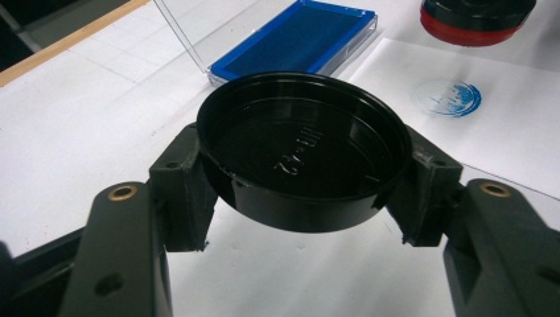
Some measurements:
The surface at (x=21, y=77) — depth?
The z-distance from the camera to the surface at (x=21, y=77) is 33.0 centimeters.
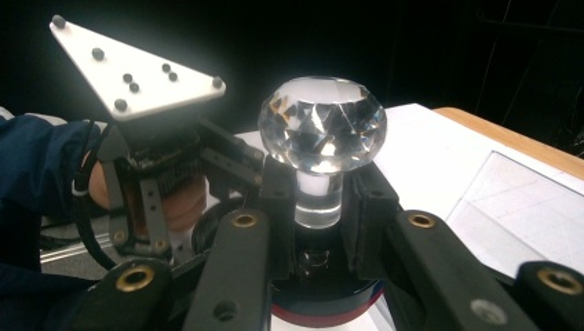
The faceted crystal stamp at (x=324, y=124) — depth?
The z-distance from the camera to the faceted crystal stamp at (x=324, y=124) is 7.8 centimeters.
